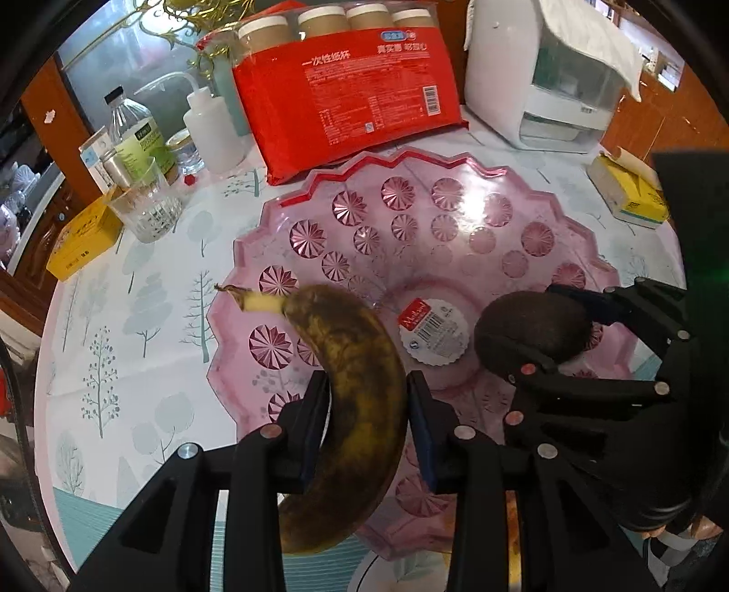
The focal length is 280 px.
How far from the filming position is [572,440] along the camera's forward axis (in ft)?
0.218

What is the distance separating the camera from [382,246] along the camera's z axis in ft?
0.736

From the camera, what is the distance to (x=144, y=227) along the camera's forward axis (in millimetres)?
258

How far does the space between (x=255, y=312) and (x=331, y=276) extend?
67 mm

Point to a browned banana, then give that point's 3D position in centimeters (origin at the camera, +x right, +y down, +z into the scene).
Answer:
(356, 401), at (-0.2, 3.4, 9.8)

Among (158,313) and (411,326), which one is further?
(158,313)

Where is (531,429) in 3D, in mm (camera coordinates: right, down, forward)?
(58, 41, 77)

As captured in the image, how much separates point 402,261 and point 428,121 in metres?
0.219

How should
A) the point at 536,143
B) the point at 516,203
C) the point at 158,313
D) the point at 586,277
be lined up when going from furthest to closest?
the point at 536,143, the point at 158,313, the point at 516,203, the point at 586,277

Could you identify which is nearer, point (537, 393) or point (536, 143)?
point (537, 393)

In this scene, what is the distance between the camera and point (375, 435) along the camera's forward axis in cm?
9.3

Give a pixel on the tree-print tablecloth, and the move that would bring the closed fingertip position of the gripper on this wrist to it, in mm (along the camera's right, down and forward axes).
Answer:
(137, 328), offset (-235, -14, 92)

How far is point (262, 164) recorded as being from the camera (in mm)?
324

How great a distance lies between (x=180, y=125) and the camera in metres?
0.296

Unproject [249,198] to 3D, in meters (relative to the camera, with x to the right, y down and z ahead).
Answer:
(-0.133, -0.130, 0.292)

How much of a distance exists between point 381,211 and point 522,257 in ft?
0.404

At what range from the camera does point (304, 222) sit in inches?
7.76

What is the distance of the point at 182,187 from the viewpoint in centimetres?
32.3

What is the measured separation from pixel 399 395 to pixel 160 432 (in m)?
0.216
